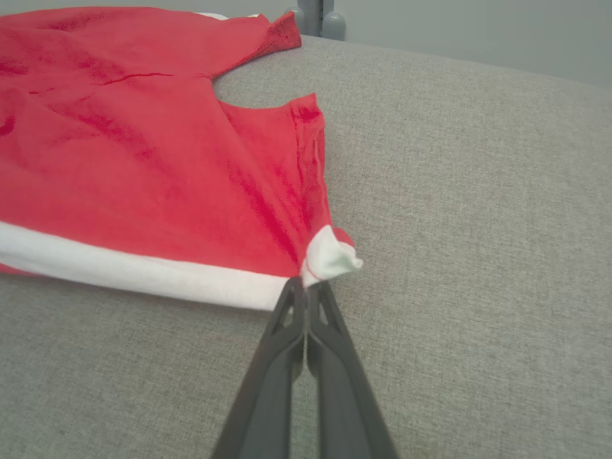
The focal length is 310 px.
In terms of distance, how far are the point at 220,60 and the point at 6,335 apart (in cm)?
23.1

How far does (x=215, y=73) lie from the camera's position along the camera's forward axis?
0.809 feet

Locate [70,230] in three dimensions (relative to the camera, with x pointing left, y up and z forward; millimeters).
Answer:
(125, 0, 163)

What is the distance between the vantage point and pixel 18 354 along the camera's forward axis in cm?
14.0

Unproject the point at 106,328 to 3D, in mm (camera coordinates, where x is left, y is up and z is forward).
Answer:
(96, -48, 145)

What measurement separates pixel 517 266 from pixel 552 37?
504 millimetres

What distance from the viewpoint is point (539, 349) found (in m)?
0.143

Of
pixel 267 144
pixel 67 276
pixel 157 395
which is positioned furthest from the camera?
pixel 267 144

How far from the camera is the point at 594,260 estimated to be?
169 millimetres

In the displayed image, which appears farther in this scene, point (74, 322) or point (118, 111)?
point (118, 111)

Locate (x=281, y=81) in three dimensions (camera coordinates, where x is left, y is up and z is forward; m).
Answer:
(0.019, 0.112, 0.247)

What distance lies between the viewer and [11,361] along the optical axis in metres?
0.138

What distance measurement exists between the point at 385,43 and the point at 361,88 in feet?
1.275

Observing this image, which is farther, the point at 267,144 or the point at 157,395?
the point at 267,144

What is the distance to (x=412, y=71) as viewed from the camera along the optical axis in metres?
0.262

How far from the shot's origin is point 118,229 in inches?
6.41

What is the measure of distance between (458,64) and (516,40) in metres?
0.336

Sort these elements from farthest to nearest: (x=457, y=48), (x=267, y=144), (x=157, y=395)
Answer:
1. (x=457, y=48)
2. (x=267, y=144)
3. (x=157, y=395)

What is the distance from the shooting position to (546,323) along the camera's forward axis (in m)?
0.149

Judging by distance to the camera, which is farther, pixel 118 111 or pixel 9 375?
pixel 118 111

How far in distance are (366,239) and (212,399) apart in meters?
0.108

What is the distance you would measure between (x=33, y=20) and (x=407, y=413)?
40.4cm

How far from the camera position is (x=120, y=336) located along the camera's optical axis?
0.143m
